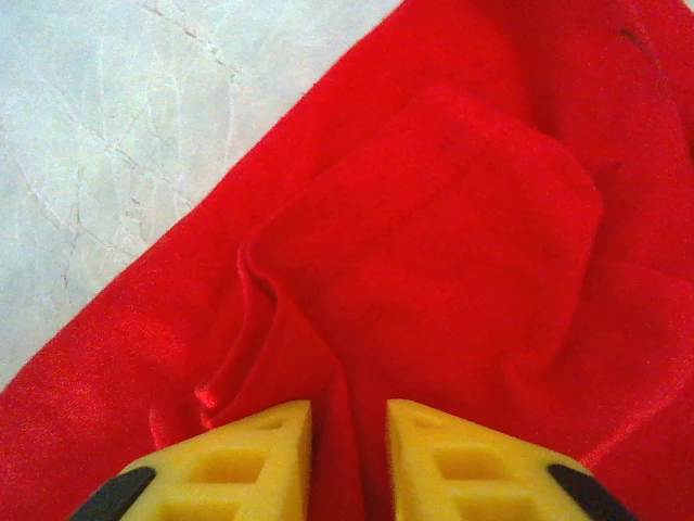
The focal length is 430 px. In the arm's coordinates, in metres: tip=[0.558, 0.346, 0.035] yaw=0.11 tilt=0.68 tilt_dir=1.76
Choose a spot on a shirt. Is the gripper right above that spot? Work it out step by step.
Shirt: pixel (455, 217)
Where the gripper would land: (348, 422)
Error right in the image: about 0.025 m
Error up in the image: about 0.046 m
Image right, in the arm's axes = (cos(yaw), sin(yaw)) = (cos(0.11), sin(0.11)) = (0.994, 0.110)
Image up, in the arm's axes = (-sin(yaw), cos(yaw)) = (-0.110, 0.994)
Move = error right * image right + error up * image up = 0.025 * (0.994, 0.110) + 0.046 * (-0.110, 0.994) = (0.020, 0.048) m
Goal = tip + move = (0.558, 0.346) + (0.020, 0.048) = (0.578, 0.394) m
Distance to move = sqrt(0.020^2 + 0.048^2) = 0.052 m
Lined up (within 0.02 m)? 0.052 >= 0.02, so no
